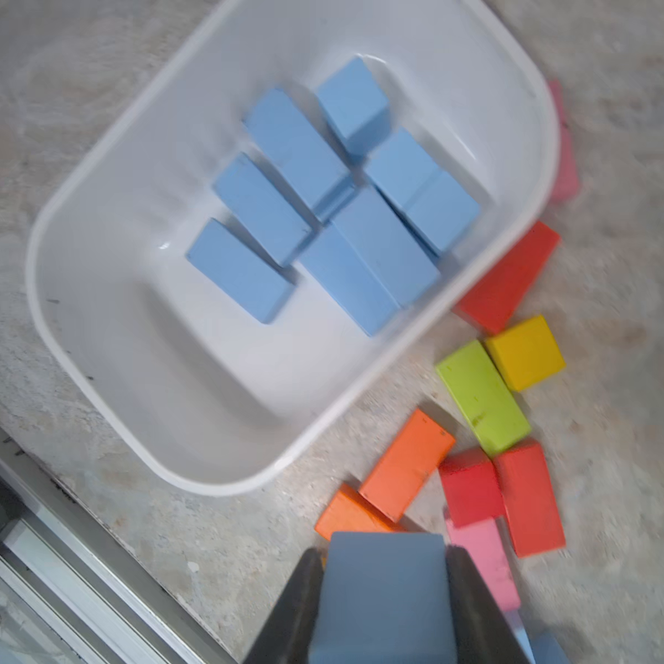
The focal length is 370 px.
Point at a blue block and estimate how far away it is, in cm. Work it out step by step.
Location: (385, 618)
Edge pixels: (320, 598), (449, 598)
Span in the image = 449 - 320 = 129 px
True span: about 2.6 cm
Depth = focal length * true span / span in the image = 370 * 2.6 / 129 = 7.5 cm
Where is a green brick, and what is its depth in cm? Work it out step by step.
Location: (477, 388)
Edge pixels: (455, 352), (511, 445)
Span in the image = sqrt((511 - 455)^2 + (445 - 352)^2) = 109 px
True span: about 6.1 cm
Depth = focal length * true span / span in the image = 370 * 6.1 / 109 = 20.7 cm
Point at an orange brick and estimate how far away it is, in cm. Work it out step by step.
Location: (422, 444)
Edge pixels: (376, 508), (437, 423)
Span in the image = sqrt((437 - 376)^2 + (508 - 423)^2) = 105 px
True span: about 6.0 cm
Depth = focal length * true span / span in the image = 370 * 6.0 / 105 = 21.1 cm
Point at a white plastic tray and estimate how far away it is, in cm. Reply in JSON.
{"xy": [216, 390], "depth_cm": 24.3}
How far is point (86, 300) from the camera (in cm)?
20.4
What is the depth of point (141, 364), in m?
0.21
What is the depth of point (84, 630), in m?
0.25
